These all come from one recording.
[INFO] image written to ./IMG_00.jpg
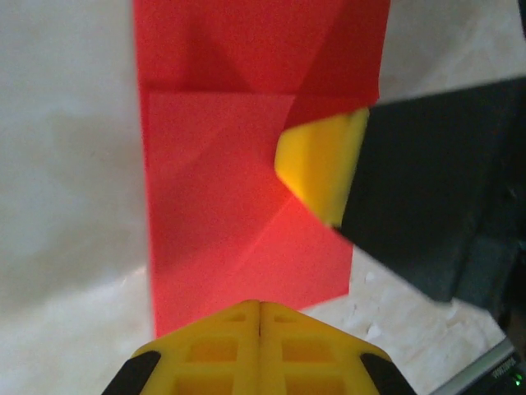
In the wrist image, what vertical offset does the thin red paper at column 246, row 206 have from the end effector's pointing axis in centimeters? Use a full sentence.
For the arm to point straight at the thin red paper at column 246, row 206, its up/down shift in the gripper's own frame is 1.7 cm up.

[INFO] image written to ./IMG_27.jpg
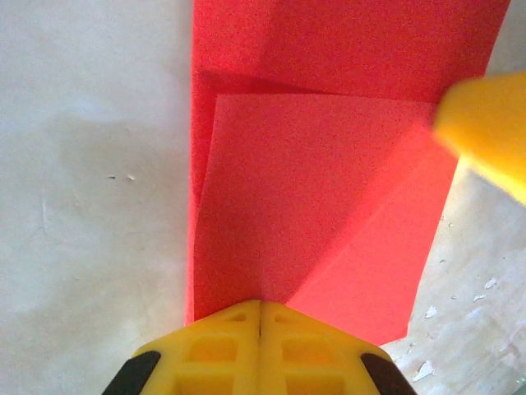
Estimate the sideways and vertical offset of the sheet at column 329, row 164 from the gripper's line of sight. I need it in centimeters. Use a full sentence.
Getting the TCP in line with the sheet at column 329, row 164 takes 1.8 cm right and 4.3 cm up.

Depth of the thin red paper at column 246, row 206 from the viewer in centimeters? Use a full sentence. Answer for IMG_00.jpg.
The picture puts the thin red paper at column 246, row 206 at a depth of 12.0 cm.

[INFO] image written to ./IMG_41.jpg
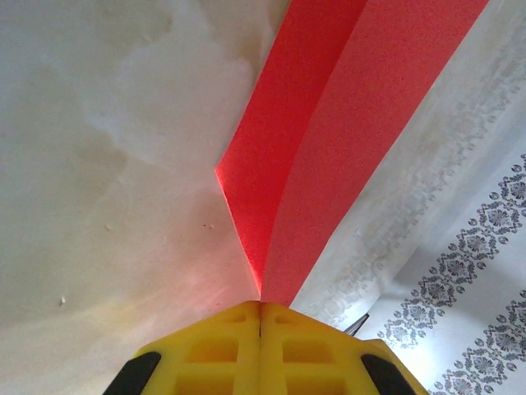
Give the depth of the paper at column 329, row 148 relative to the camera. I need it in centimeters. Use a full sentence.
Judging by eye, the paper at column 329, row 148 is 11.0 cm from the camera.

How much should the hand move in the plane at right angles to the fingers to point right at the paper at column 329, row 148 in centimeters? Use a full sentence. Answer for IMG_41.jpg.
In the plane normal to the approach direction, the tool must move to align with the paper at column 329, row 148 by 2.3 cm right and 3.9 cm up.

